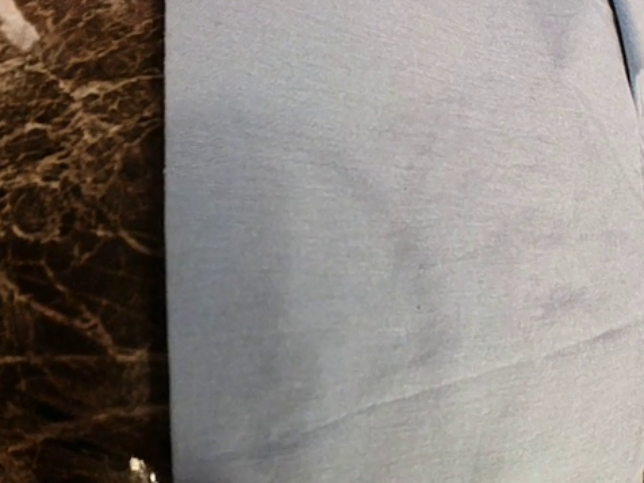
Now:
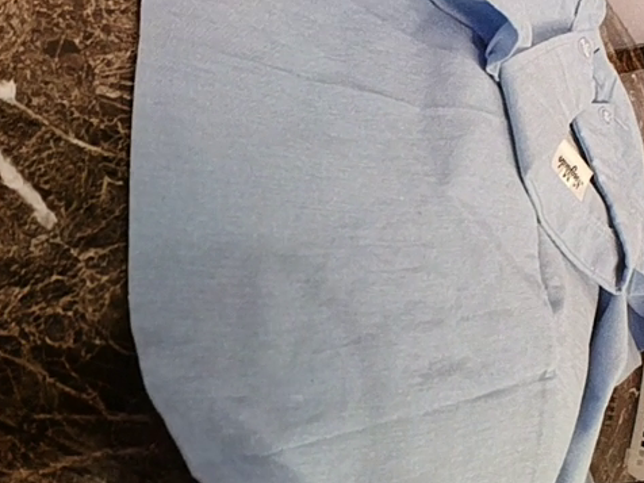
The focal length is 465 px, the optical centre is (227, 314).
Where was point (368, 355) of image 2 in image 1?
[488, 269]
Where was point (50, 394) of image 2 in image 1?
[22, 322]
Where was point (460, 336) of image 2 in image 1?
[580, 254]
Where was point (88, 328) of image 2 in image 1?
[85, 209]
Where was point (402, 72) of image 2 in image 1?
out of view
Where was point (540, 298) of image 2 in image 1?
out of view
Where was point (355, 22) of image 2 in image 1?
out of view
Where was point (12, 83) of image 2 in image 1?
out of view
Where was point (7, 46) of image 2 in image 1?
out of view
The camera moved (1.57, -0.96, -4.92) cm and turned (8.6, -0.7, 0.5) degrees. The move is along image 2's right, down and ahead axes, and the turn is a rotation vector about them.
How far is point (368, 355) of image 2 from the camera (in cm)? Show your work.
Same point in image 1: (488, 269)
Lens distortion: too large to triangulate
Depth by eye ≈ 14.3 cm
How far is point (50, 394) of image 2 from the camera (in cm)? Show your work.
Same point in image 1: (22, 322)
Lens distortion: too large to triangulate
Depth by eye ≈ 11.9 cm
